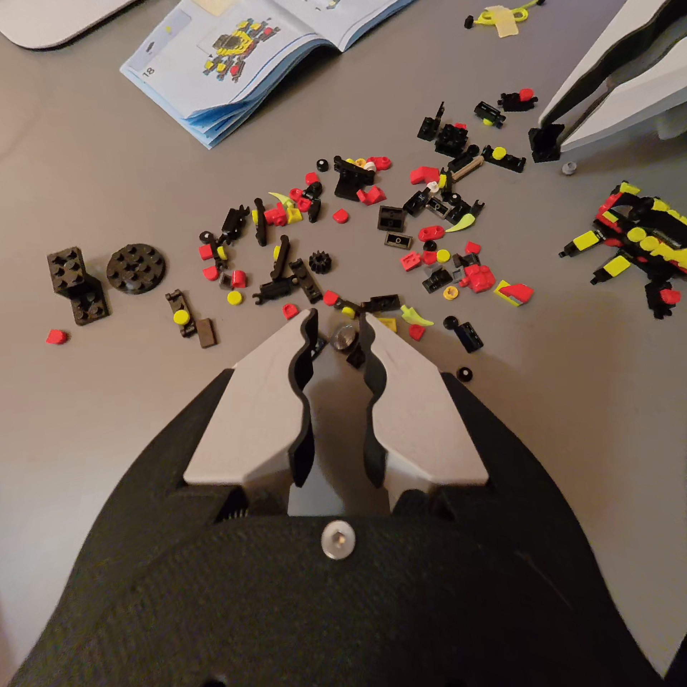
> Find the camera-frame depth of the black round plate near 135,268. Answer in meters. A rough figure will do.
0.17 meters
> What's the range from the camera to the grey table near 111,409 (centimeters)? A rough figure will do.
15 centimeters
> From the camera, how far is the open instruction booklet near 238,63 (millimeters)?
192 millimeters
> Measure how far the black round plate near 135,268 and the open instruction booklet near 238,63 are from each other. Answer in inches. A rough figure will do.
6 inches
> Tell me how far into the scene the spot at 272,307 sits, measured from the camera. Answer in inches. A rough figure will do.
7 inches
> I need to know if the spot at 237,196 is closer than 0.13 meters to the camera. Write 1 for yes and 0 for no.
0
